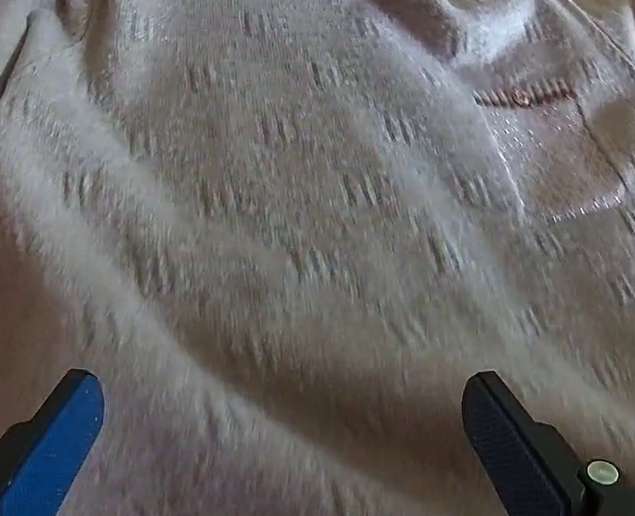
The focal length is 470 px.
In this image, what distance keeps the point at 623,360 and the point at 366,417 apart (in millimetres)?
136

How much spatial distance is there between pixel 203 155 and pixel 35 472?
16.7 cm

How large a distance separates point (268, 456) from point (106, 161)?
14.2 cm

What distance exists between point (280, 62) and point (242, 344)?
0.499ft

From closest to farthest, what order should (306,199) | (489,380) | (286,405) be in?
1. (489,380)
2. (286,405)
3. (306,199)

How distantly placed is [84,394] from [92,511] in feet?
0.233

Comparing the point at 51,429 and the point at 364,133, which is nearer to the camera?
the point at 51,429

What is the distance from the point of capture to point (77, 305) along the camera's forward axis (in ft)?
0.492

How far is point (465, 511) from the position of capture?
0.491ft

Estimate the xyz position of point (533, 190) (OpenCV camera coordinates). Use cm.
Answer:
(12.0, -3.6, 23.6)

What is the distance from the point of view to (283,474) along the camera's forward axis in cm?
14.4

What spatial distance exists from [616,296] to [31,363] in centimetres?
27.3

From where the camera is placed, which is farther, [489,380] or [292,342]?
[292,342]

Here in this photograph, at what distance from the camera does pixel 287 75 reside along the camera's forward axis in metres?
0.235

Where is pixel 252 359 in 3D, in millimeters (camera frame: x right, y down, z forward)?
(-24, 38, 171)

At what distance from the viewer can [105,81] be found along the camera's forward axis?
0.699 ft

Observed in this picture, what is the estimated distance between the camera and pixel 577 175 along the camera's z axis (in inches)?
9.66

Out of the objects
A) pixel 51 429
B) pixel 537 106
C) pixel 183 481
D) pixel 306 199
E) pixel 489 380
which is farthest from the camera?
pixel 537 106

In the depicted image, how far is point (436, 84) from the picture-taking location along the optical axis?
25.2 cm

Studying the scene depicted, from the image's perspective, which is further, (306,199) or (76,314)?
(306,199)

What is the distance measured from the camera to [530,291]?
8.15 inches

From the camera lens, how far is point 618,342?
0.642 feet

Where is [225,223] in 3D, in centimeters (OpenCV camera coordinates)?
(-3.9, -1.5, 19.9)
